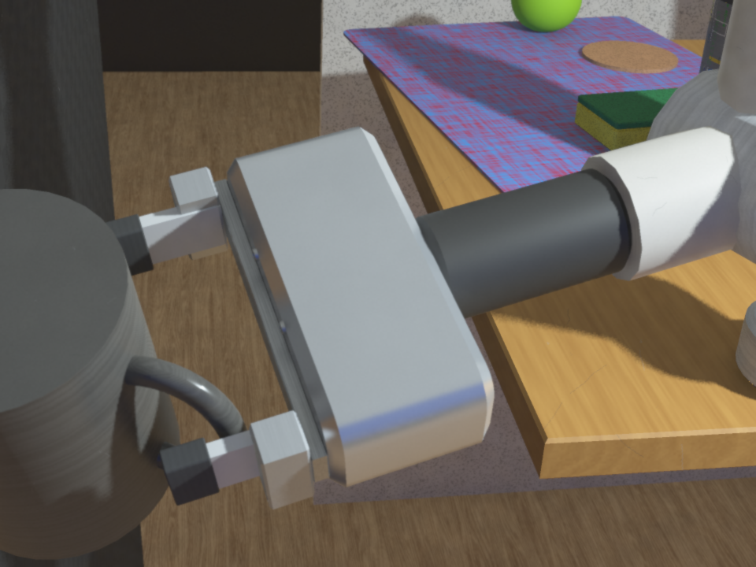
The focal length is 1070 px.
Q1. In this picture, how far from the camera is the spot at <279, 461>?
A. 575 mm
B. 1614 mm
C. 963 mm
D. 343 mm
A1. D

Q2. The coaster located at <630, 57> is how far from the camera?
A. 1128 mm
B. 2049 mm
C. 3722 mm
A2. A

Q3. Quick one: depth of the spot at <372, 465>?
A. 361 mm
B. 243 mm
C. 164 mm
A3. A

